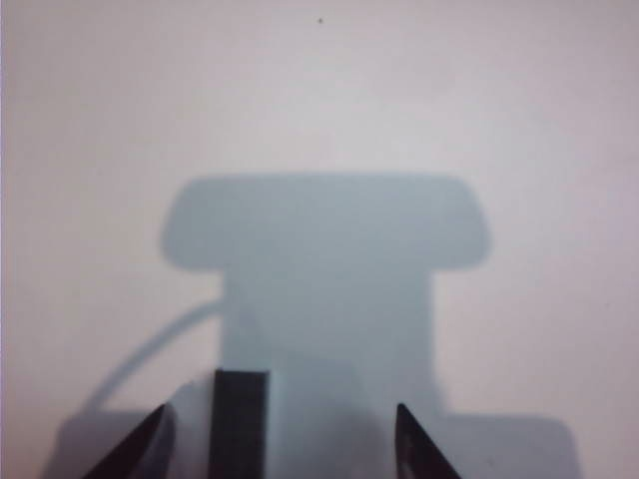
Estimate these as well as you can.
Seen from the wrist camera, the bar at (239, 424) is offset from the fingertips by 0.4 in left.
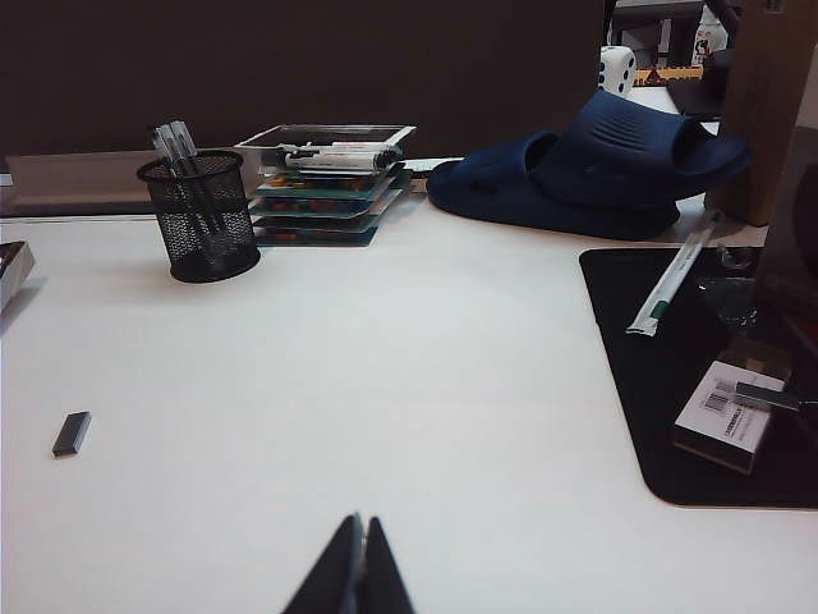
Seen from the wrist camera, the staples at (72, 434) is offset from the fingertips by 8.0 in left.
